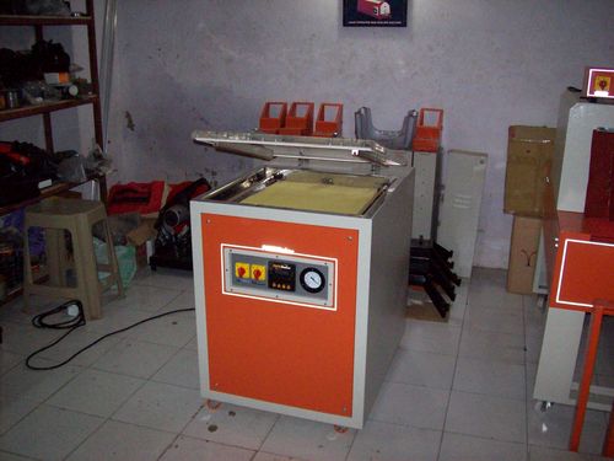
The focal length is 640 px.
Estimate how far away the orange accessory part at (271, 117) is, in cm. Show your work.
Edges: (272, 101), (272, 133)
Actual span ≈ 18.3 cm
Span in the image = 133 - 101 = 32 px
Depth = focal length × actual span / span in the image = 640 × 18.3 / 32 = 366.0 cm
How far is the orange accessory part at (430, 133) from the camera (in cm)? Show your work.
Edges: (430, 107), (425, 152)
Actual span ≈ 23.7 cm
Span in the image = √((430 - 425)² + (152 - 107)²) = 45 px
Depth = focal length × actual span / span in the image = 640 × 23.7 / 45 = 337.1 cm
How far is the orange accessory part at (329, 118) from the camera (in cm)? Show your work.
Edges: (327, 102), (327, 137)
Actual span ≈ 19.5 cm
Span in the image = 137 - 102 = 35 px
Depth = focal length × actual span / span in the image = 640 × 19.5 / 35 = 356.6 cm
